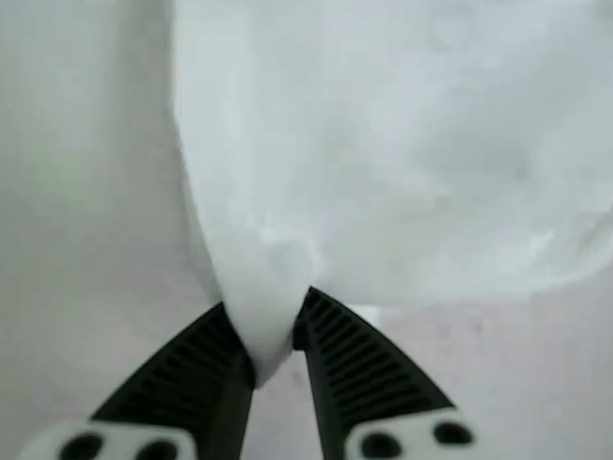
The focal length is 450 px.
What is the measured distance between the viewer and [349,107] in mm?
135

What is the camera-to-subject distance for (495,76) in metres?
0.133

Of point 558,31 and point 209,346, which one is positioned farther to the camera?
point 558,31

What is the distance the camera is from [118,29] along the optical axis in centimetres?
13.5

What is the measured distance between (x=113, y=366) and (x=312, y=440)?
3.59 inches

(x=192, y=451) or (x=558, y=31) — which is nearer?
(x=192, y=451)

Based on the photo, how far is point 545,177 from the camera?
0.141 m

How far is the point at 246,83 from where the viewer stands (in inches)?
5.30

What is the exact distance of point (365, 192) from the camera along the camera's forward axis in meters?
0.142

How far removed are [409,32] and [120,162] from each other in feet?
0.328

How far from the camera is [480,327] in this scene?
6.84 inches

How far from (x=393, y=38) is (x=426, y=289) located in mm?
81

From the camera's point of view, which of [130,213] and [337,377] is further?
[130,213]

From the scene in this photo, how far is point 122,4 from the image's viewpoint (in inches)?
5.20

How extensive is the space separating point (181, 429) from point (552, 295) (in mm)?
143

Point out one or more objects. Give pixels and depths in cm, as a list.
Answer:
- white shirt (387,138): 13.7 cm

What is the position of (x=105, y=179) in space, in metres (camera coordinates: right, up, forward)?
(-0.068, 0.017, 0.153)

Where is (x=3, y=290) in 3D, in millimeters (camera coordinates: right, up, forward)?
(-114, -23, 170)
